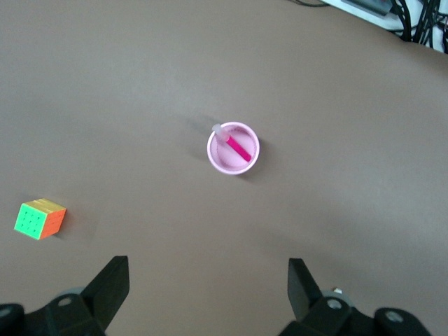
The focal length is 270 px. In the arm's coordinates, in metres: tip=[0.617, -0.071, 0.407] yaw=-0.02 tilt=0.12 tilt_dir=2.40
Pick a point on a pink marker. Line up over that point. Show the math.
Pink marker: pixel (221, 133)
Spot straight below the gripper: (239, 198)
Gap right in the picture ≈ -0.024 m
Gap up in the picture ≈ 0.124 m
Picture right, in the arm's axes = (cos(yaw), sin(yaw)) = (cos(-0.02), sin(-0.02)) = (1.000, -0.020)
Picture up, in the arm's axes = (-sin(yaw), cos(yaw)) = (0.020, 1.000)
Move = gap right · picture right + gap up · picture up = -0.024 · (1.000, -0.020) + 0.124 · (0.020, 1.000) = (-0.022, 0.124) m
New position = tip + move = (0.617, -0.071) + (-0.022, 0.124) = (0.595, 0.053) m
Distance to move = √((-0.022)² + 0.124²) = 0.126 m
Already lined up (within 0.02 m)? 0.126 ≥ 0.02, so no
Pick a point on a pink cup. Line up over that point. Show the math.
Pink cup: pixel (225, 159)
Spot straight below the gripper: (239, 198)
Gap right in the picture ≈ -0.029 m
Gap up in the picture ≈ 0.083 m
Picture right, in the arm's axes = (cos(yaw), sin(yaw)) = (cos(-0.02), sin(-0.02)) = (1.000, -0.020)
Picture up, in the arm's axes = (-sin(yaw), cos(yaw)) = (0.020, 1.000)
Move = gap right · picture right + gap up · picture up = -0.029 · (1.000, -0.020) + 0.083 · (0.020, 1.000) = (-0.027, 0.084) m
New position = tip + move = (0.617, -0.071) + (-0.027, 0.084) = (0.590, 0.013) m
Distance to move = √((-0.027)² + 0.084²) = 0.088 m
Already lined up (within 0.02 m)? 0.088 ≥ 0.02, so no
